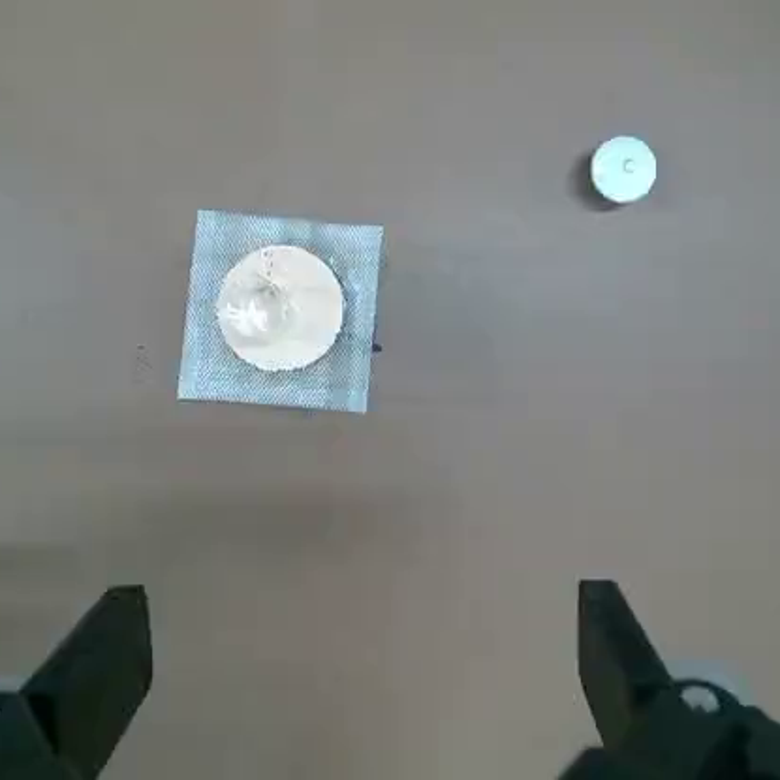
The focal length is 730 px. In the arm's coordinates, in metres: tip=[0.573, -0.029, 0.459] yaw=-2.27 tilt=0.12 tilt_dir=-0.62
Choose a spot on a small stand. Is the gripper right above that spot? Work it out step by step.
Small stand: pixel (282, 307)
Going straight down, the gripper lands at: (407, 400)
Error right in the picture ≈ -0.080 m
Error up in the picture ≈ 0.074 m
Picture right, in the arm's axes = (cos(yaw), sin(yaw)) = (cos(-2.27), sin(-2.27)) = (-0.644, -0.765)
Picture up, in the arm's axes = (-sin(yaw), cos(yaw)) = (0.765, -0.644)
Move = error right × picture right + error up × picture up = -0.080 × (-0.644, -0.765) + 0.074 × (0.765, -0.644) = (0.108, 0.014) m
Target = tip + move = (0.573, -0.029) + (0.108, 0.014) = (0.681, -0.015) m
Distance to move = √(0.108² + 0.014²) = 0.109 m
Lined up (within 0.02 m)? 0.109 ≥ 0.02, so no
